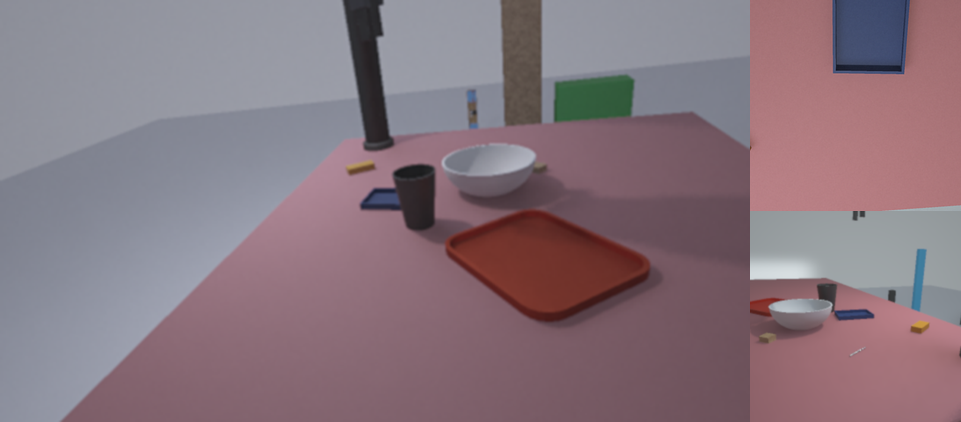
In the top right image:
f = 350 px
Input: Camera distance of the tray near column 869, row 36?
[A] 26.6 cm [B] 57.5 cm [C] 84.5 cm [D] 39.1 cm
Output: D
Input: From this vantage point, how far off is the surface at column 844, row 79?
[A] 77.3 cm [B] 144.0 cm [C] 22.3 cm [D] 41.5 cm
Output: D
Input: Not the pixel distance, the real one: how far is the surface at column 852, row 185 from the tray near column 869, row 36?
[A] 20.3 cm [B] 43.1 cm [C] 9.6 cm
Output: A
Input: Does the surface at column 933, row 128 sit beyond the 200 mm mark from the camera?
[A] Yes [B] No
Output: A
